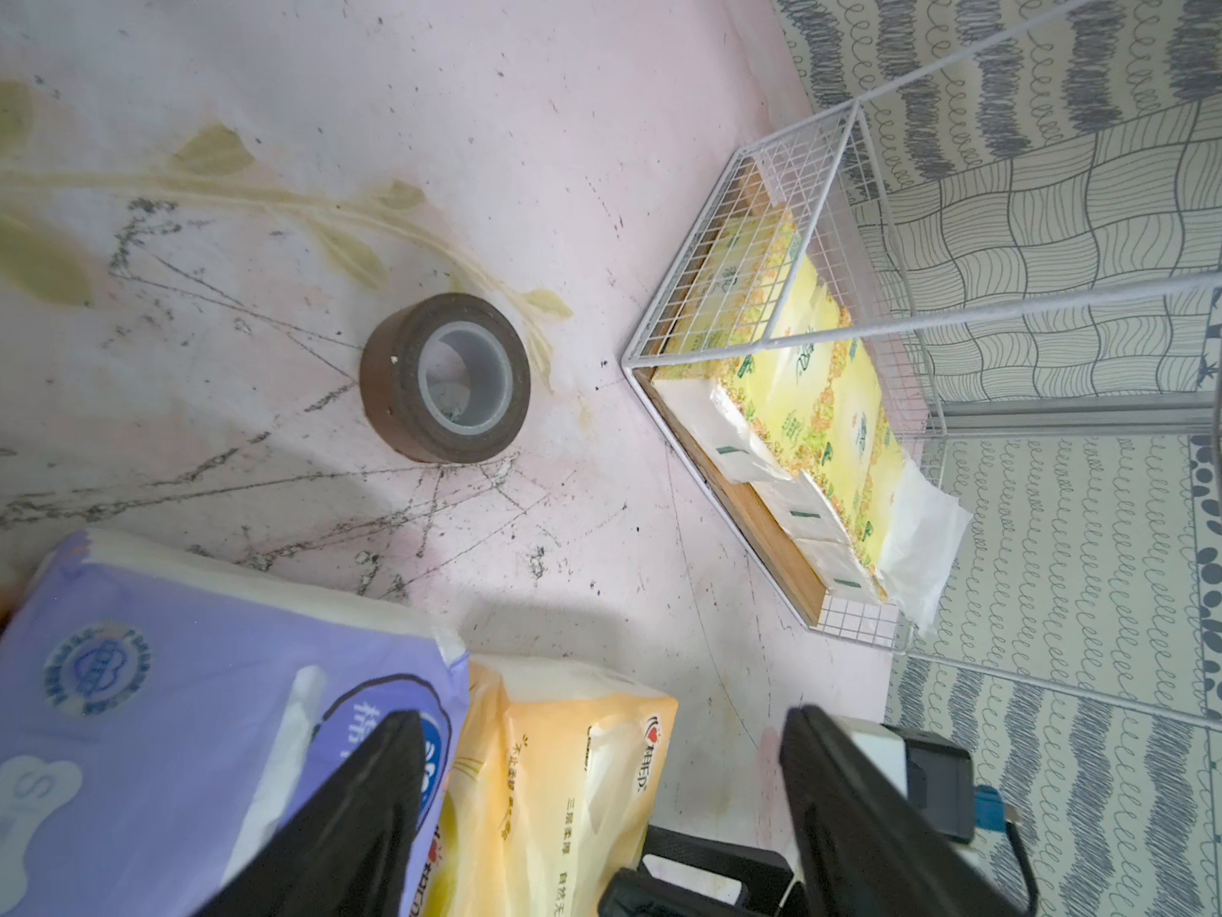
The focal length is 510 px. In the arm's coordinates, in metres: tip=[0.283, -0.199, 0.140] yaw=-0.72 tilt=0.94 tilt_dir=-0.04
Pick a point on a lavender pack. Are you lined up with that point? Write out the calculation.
Lavender pack: pixel (142, 715)
Spot straight below the gripper: (426, 655)
Gap right in the image ≈ -0.059 m
Gap up in the image ≈ 0.002 m
Image right, in the arm's axes = (cos(yaw), sin(yaw)) = (cos(-0.72), sin(-0.72)) = (0.752, -0.659)
Image up, in the arm's axes = (-sin(yaw), cos(yaw)) = (0.659, 0.752)
Move = gap right × image right + gap up × image up = -0.059 × (0.752, -0.659) + 0.002 × (0.659, 0.752) = (-0.043, 0.040) m
Goal = tip + move = (0.283, -0.199) + (-0.043, 0.040) = (0.240, -0.159) m
Distance to move = √((-0.043)² + 0.040²) = 0.059 m
Lined up (within 0.02 m)? 0.059 ≥ 0.02, so no
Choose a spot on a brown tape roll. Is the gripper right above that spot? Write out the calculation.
Brown tape roll: pixel (446, 377)
Spot straight below the gripper: (426, 655)
Gap right in the image ≈ 0.022 m
Gap up in the image ≈ 0.079 m
Image right, in the arm's axes = (cos(yaw), sin(yaw)) = (cos(-0.72), sin(-0.72)) = (0.752, -0.659)
Image up, in the arm's axes = (-sin(yaw), cos(yaw)) = (0.659, 0.752)
Move = gap right × image right + gap up × image up = 0.022 × (0.752, -0.659) + 0.079 × (0.659, 0.752) = (0.069, 0.045) m
Goal = tip + move = (0.283, -0.199) + (0.069, 0.045) = (0.352, -0.154) m
Distance to move = √(0.069² + 0.045²) = 0.082 m
Lined up (within 0.02 m)? 0.082 ≥ 0.02, so no
